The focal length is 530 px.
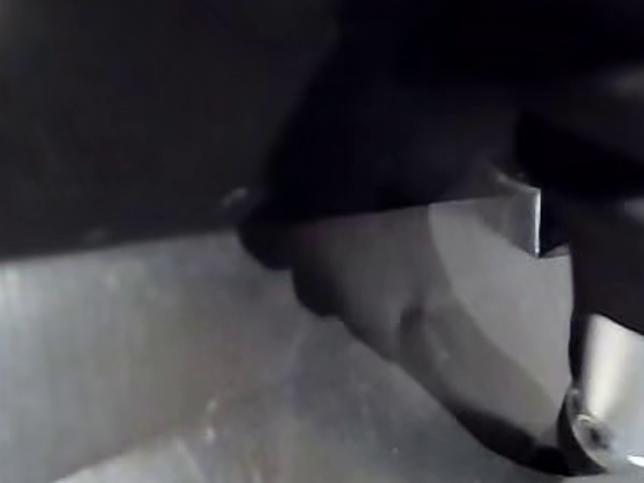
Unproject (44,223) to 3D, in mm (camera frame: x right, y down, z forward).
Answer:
(-42, -2, 85)

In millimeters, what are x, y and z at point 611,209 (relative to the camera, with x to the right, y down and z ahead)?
(33, -4, 59)

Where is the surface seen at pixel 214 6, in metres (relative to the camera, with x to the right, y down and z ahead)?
(-0.014, -0.030, 0.075)

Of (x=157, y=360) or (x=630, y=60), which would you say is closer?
(x=630, y=60)

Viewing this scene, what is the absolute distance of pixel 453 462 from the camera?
0.11 m

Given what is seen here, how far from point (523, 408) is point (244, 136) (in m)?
0.09

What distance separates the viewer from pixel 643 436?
0.276 feet

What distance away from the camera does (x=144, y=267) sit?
0.09 metres

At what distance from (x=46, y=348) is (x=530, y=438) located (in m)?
0.11

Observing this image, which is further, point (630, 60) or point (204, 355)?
point (204, 355)

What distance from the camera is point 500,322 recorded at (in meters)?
0.14

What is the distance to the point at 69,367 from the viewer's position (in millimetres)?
80

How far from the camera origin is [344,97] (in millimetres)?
85

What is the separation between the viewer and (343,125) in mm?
90

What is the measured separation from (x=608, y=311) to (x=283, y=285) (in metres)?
0.06

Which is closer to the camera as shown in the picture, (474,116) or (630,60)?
(630,60)

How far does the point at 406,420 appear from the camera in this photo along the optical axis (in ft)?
0.40

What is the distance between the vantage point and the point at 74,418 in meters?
0.08

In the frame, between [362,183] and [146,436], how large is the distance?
0.06 m
